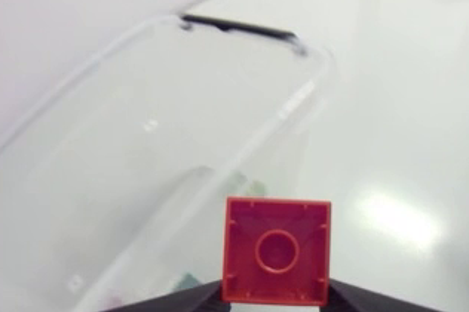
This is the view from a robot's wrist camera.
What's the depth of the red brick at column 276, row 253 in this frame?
Approximately 10.3 cm.
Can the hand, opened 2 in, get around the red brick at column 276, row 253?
Yes.
